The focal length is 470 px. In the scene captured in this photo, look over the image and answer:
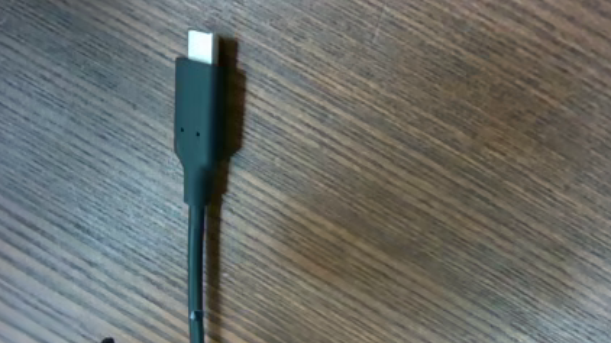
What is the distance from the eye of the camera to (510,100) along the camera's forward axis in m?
0.093

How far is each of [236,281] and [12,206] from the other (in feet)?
0.239

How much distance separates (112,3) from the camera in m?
0.116

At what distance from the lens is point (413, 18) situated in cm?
9.5

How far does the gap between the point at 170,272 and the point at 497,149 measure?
3.68 inches

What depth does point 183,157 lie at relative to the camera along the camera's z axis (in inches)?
4.54

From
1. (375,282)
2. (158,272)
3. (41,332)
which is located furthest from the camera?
(41,332)

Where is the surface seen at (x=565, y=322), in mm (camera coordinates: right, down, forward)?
(60, 35, 102)

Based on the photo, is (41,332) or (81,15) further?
(41,332)

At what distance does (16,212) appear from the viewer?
146 millimetres

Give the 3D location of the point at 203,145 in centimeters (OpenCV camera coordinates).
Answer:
(-2.3, -0.6, 11.2)

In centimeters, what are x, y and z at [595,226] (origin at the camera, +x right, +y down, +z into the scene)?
(6.2, 1.2, 9.4)

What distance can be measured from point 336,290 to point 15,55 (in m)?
0.103

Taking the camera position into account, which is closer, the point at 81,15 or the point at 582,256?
the point at 582,256

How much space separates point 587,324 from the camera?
0.330 ft

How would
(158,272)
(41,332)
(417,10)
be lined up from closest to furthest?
1. (417,10)
2. (158,272)
3. (41,332)

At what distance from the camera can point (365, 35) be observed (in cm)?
9.9

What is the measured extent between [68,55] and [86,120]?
0.016 m

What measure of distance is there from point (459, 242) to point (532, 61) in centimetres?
4.2

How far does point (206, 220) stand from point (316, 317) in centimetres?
3.9

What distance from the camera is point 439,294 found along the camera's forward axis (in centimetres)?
11.0

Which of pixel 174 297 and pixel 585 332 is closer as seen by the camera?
pixel 585 332

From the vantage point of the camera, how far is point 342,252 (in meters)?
0.115
